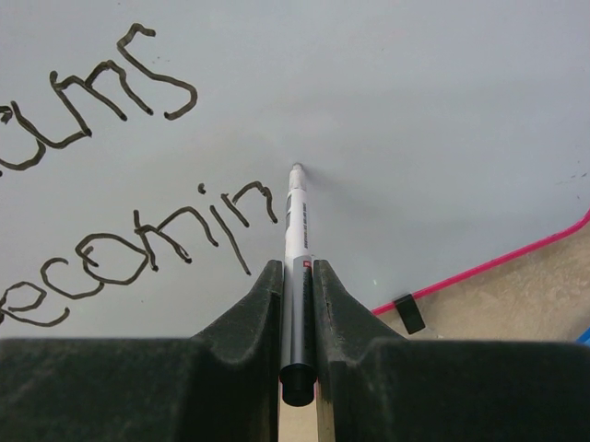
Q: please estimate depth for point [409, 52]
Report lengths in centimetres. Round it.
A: 17 centimetres
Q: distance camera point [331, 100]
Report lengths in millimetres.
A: 180 millimetres
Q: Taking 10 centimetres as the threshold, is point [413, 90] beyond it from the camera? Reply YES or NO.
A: YES
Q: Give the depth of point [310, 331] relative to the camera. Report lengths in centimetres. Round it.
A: 10 centimetres
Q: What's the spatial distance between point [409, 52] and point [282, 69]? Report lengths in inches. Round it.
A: 2 inches
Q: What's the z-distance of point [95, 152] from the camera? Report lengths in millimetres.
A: 186 millimetres
